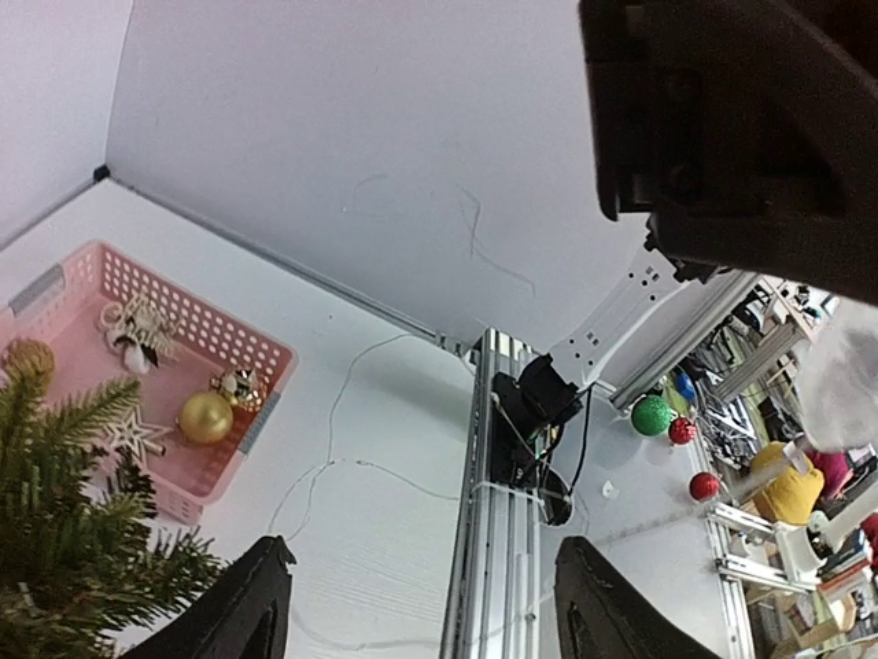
**When the gold ball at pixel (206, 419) is moved over to the tree, does it end up farther from the camera or closer to it?**
closer

**To avoid a collision with the tree, should the gripper sidestep left or right?**
right

**In this photo, is the gripper on the left or the right side of the gold ball?**
right

